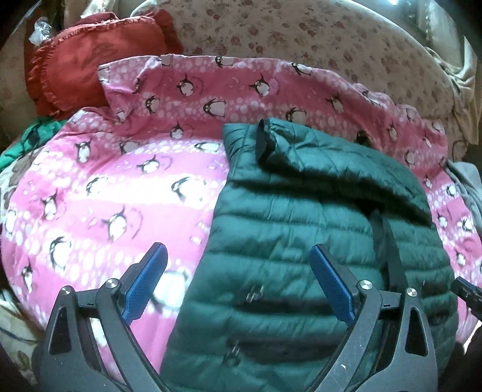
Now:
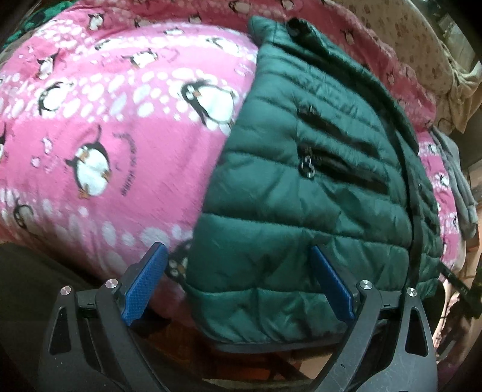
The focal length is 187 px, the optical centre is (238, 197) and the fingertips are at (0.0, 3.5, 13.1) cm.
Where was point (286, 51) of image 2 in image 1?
[248, 189]
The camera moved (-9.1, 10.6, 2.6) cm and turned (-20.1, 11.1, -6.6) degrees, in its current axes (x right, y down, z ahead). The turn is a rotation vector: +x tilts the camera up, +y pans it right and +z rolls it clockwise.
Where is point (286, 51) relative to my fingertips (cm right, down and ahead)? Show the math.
Same point in image 1: (248, 189)
Lens distortion: too large to triangulate
Depth by eye ≈ 19.0 cm
Right of the camera ≈ 6.5 cm
Down from the camera ≈ -19.9 cm
Offset = (right, down, depth) − fingertips = (6.5, -19.9, 19.0) − (0.0, 3.5, 13.1) = (6.5, -23.4, 5.9) cm
Between the fingers? no
